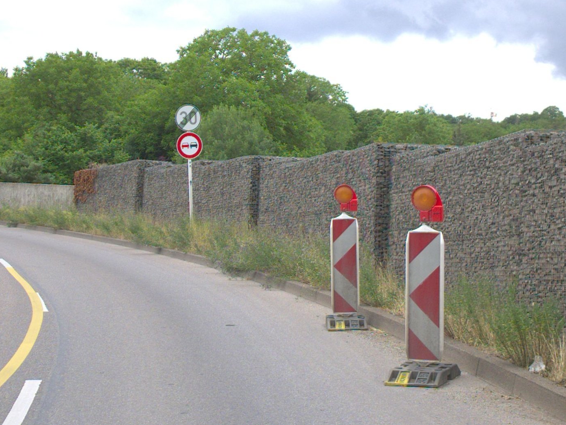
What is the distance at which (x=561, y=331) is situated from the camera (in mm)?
10754

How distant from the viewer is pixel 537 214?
1358 centimetres

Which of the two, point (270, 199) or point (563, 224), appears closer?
point (563, 224)

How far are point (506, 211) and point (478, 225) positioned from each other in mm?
974

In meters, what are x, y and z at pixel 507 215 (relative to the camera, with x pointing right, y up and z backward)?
(2.31, -0.03, -14.55)

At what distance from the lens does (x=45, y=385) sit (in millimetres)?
10958

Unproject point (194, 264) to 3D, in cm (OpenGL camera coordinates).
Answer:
(-170, -99, -2706)

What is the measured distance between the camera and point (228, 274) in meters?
24.6

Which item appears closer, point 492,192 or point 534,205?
point 534,205

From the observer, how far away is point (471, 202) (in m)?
15.8

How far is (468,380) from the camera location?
11.4 m

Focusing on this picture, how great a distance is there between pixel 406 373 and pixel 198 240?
18.0 m

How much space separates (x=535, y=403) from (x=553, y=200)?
3.51 metres

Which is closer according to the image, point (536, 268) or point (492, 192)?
point (536, 268)

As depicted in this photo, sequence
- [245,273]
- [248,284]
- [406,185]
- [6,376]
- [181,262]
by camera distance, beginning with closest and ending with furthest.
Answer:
[6,376]
[406,185]
[248,284]
[245,273]
[181,262]

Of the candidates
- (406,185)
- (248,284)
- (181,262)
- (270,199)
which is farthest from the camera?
(270,199)

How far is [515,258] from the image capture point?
46.7 feet

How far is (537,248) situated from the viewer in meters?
13.5

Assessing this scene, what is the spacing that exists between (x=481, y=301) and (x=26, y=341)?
4.69 m

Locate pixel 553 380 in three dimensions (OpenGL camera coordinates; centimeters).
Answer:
(200, -123, -1041)

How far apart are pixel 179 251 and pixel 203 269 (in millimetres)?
3875

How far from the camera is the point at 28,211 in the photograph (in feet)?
149

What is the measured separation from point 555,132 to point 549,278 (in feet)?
5.18
